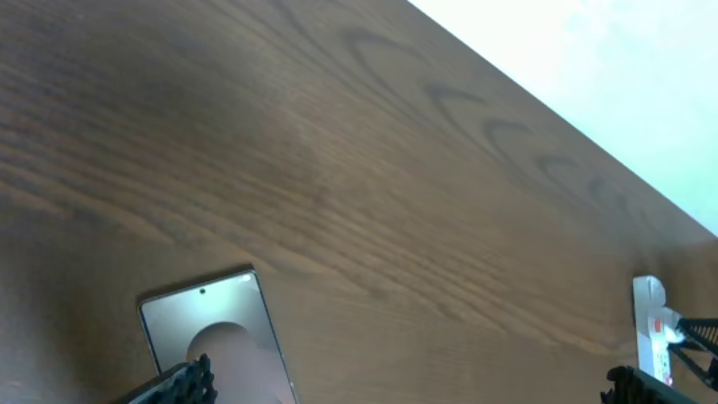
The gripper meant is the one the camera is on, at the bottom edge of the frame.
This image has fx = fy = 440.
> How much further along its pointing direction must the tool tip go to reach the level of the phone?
178 mm
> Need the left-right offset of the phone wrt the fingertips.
Left 152 mm
